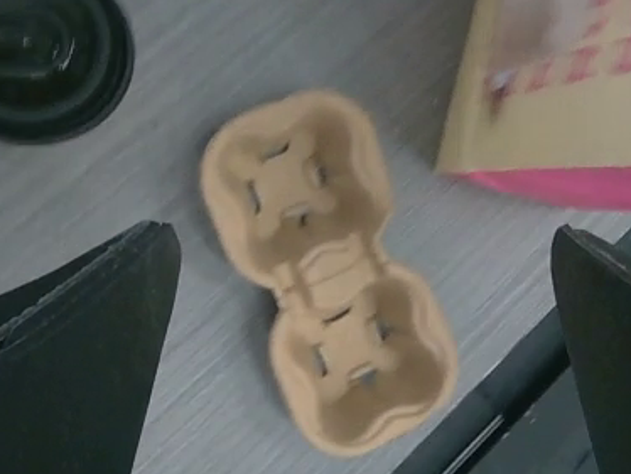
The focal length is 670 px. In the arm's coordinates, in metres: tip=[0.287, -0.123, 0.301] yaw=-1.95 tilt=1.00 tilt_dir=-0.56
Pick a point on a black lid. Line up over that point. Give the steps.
Black lid: pixel (26, 43)
Spot straight below the gripper: (251, 224)
Error right in the picture ≈ -0.108 m
Error up in the picture ≈ 0.081 m
Picture right, in the arm's axes = (cos(yaw), sin(yaw)) = (cos(-1.95), sin(-1.95)) = (-0.370, -0.929)
Picture up, in the arm's axes = (-sin(yaw), cos(yaw)) = (0.929, -0.370)
Move = error right · picture right + error up · picture up = -0.108 · (-0.370, -0.929) + 0.081 · (0.929, -0.370) = (0.115, 0.070) m
New position = tip + move = (0.287, -0.123) + (0.115, 0.070) = (0.402, -0.053) m
Distance to move = √(0.115² + 0.070²) = 0.135 m
Lined up to begin with (within 0.02 m)? 0.135 ≥ 0.02, so no
